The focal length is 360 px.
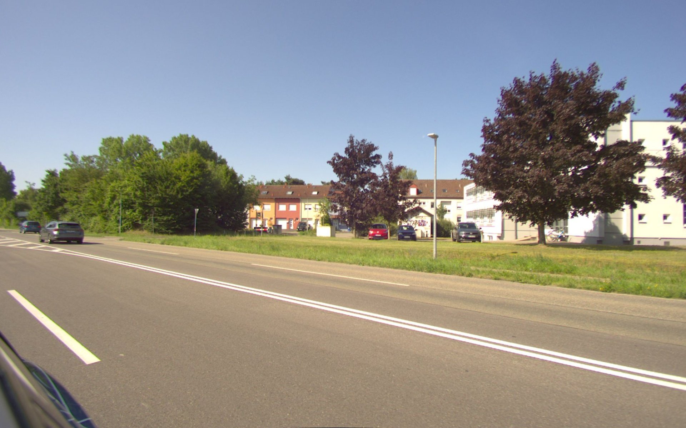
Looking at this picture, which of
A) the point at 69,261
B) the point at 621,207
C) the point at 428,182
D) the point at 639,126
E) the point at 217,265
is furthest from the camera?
the point at 428,182

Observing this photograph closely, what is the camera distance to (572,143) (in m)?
19.5

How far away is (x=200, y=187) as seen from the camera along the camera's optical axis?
137 feet

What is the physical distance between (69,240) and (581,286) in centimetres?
2502

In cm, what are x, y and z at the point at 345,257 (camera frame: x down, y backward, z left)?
(185, -1526, -34)

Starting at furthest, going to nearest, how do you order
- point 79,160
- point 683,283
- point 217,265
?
1. point 79,160
2. point 217,265
3. point 683,283

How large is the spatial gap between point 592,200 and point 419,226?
80.2 ft

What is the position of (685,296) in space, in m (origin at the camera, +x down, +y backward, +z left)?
(1.78, -7.77, -7.58)

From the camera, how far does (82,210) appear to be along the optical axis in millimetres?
50953

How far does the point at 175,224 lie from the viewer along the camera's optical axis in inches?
1610

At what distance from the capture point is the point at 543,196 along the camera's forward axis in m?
19.5

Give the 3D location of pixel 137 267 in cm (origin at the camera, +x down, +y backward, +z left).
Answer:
(166, -1107, 622)

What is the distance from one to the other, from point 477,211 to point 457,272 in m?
33.7

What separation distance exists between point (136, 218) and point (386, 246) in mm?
31880

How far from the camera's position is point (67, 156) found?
5904 cm

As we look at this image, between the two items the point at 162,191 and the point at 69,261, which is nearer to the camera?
the point at 69,261

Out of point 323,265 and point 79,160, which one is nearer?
point 323,265

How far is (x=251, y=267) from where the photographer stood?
1193 cm

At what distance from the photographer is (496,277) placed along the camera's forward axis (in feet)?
33.7

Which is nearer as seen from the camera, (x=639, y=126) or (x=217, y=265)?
(x=217, y=265)

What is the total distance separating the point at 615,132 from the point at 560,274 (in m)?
22.4

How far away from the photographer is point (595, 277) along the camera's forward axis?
11312mm

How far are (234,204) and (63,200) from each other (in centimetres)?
3524
